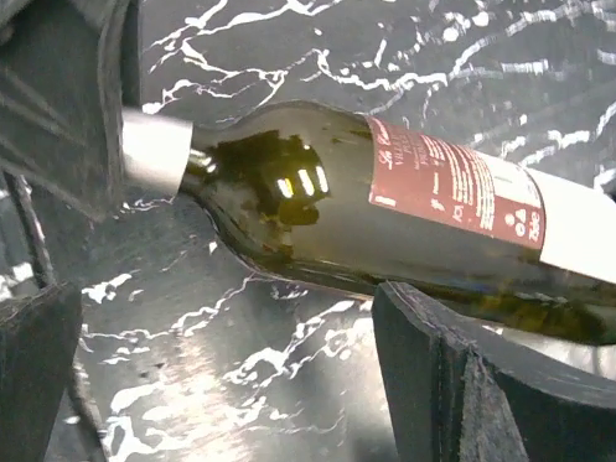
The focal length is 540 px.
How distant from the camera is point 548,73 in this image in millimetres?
338

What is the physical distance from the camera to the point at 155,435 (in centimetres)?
29.5

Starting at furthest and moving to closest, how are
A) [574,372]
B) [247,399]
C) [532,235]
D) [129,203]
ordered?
1. [129,203]
2. [247,399]
3. [532,235]
4. [574,372]

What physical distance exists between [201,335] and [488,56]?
0.24m

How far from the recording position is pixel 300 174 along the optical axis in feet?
0.63

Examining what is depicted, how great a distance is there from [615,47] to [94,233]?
1.102 feet

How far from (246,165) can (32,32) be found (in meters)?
0.08

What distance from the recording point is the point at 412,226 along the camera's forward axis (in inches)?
7.69

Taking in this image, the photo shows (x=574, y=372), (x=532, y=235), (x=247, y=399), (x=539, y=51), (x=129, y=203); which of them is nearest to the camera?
(x=574, y=372)

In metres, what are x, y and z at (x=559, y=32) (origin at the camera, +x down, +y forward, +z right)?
(-0.122, 0.343, 0.153)

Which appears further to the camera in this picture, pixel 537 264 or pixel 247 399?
pixel 247 399

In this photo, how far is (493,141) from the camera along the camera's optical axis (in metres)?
0.33

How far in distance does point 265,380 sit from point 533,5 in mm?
282

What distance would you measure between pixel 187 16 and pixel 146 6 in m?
0.03

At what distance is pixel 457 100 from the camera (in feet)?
1.10

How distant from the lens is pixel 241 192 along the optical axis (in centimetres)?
19.5

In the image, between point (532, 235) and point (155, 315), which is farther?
point (155, 315)

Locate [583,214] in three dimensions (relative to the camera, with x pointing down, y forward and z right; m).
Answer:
(-0.006, 0.216, 0.105)

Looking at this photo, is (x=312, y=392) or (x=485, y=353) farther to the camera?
(x=312, y=392)

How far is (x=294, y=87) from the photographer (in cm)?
33.5

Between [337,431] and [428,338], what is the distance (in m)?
0.21

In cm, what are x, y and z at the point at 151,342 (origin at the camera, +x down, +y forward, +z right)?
(6.5, 30.5, -9.1)

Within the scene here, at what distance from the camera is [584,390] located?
0.07 meters
